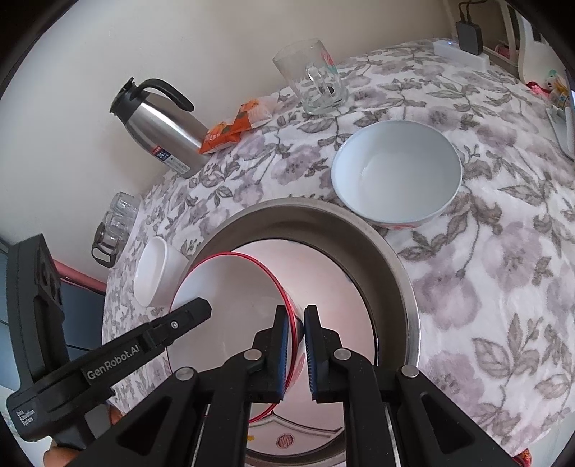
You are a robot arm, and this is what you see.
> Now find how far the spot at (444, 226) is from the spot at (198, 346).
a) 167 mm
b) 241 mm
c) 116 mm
b
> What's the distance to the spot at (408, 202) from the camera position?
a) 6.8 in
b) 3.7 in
a
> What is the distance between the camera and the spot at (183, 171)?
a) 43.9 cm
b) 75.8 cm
a
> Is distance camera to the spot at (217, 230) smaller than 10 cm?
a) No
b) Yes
a
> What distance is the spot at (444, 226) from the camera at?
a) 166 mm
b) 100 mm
a
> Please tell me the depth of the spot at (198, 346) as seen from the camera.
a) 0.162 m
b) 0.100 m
a
